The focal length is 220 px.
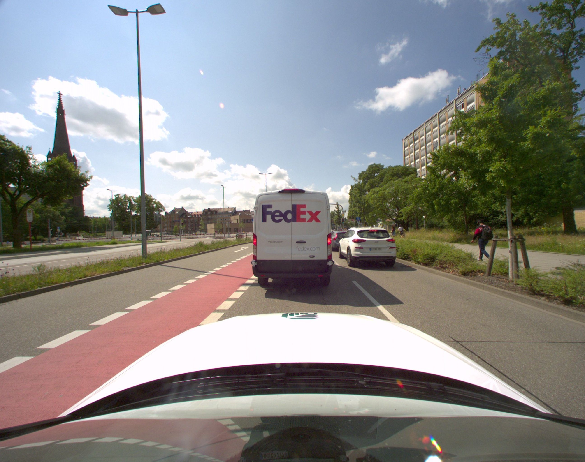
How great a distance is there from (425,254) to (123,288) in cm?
1014

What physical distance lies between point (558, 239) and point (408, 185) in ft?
62.3

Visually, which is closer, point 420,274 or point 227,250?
point 420,274

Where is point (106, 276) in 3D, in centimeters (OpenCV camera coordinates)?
(-637, 155, 733)

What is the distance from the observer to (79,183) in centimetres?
2424

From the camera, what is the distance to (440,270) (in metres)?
7.61

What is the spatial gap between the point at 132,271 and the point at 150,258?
184 centimetres

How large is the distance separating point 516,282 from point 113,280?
10.9 meters

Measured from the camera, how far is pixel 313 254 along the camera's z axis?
17.2 feet

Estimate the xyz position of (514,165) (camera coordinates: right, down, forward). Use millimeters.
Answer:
(5291, -1538, 5308)

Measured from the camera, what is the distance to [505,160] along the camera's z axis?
5.43m

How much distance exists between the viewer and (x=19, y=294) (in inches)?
199

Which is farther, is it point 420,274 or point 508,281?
point 420,274

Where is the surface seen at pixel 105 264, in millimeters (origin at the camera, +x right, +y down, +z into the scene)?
(-7870, 1403, 9001)

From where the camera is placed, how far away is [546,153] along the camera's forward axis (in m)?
5.39

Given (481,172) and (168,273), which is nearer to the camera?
(481,172)

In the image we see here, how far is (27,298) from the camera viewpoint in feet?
16.3

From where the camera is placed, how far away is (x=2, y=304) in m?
4.69

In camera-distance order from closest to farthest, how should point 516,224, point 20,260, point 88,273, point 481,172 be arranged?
1. point 481,172
2. point 88,273
3. point 20,260
4. point 516,224

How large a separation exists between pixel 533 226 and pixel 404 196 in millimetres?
14258

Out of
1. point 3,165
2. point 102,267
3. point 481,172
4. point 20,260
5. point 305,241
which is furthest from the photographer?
point 3,165

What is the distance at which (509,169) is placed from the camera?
5.56 m

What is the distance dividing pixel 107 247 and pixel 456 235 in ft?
107
